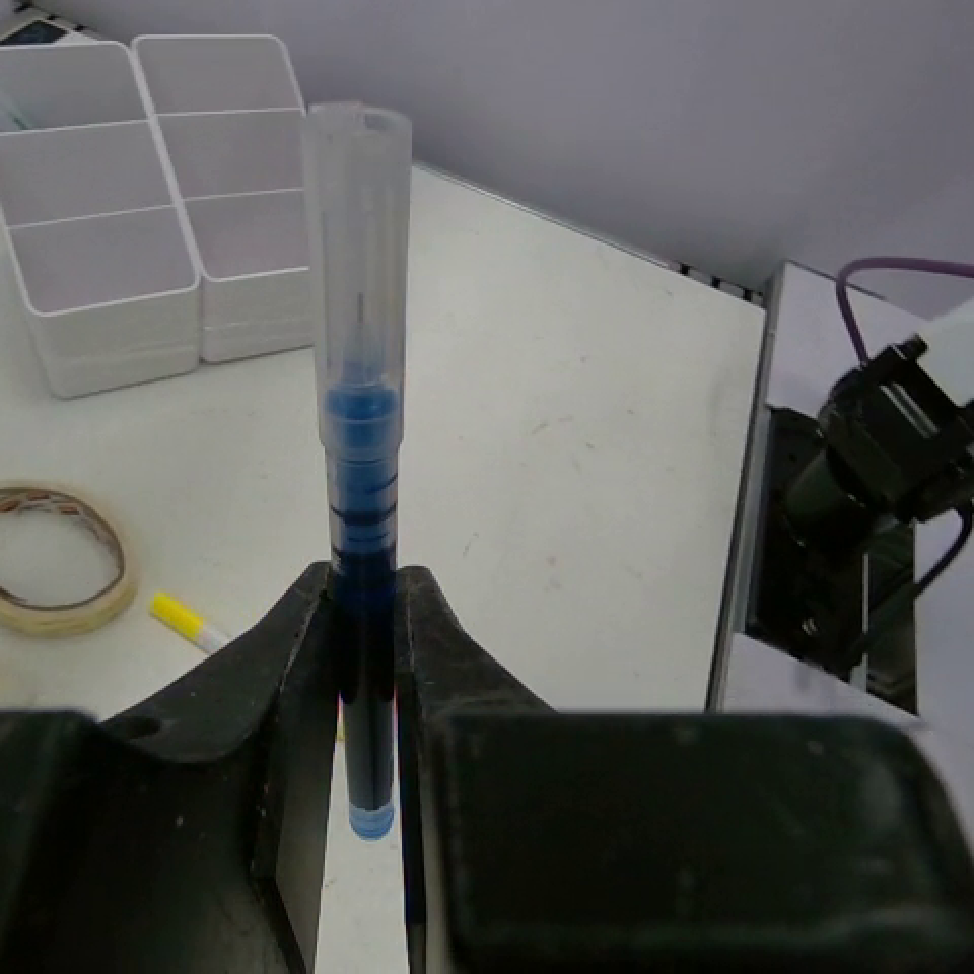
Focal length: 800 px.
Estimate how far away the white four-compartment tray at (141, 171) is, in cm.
46.6
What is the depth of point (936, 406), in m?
0.40
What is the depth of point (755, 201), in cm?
66.8
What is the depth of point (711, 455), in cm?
55.8
